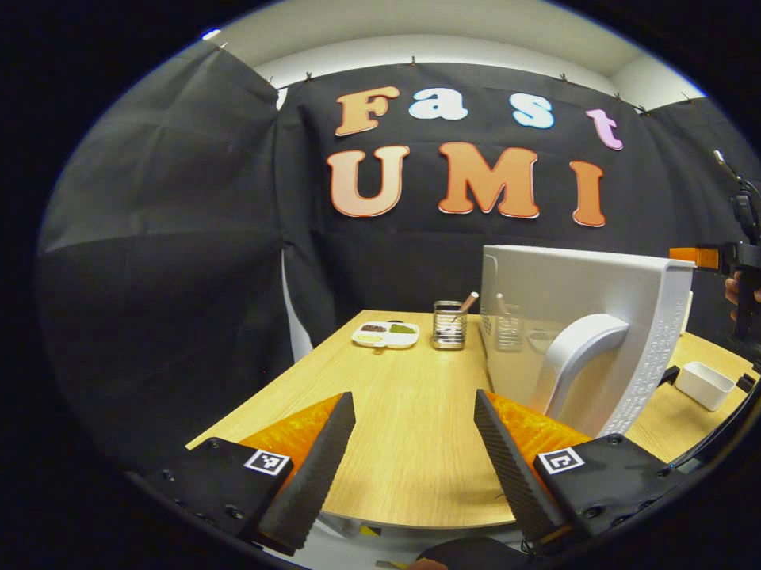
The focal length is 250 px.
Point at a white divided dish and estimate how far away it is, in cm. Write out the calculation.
Pixel: (390, 339)
Edges: (353, 333), (418, 336)
Size in the image = sqrt((418 - 353)^2 + (336 - 333)^2) = 65 px
Actual size: about 17.2 cm
Distance from the camera = focal length * actual size / size in the image = 250 * 17.2 / 65 = 66.2 cm
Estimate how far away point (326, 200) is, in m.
0.93
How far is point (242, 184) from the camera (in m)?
0.69
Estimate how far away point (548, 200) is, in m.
0.79
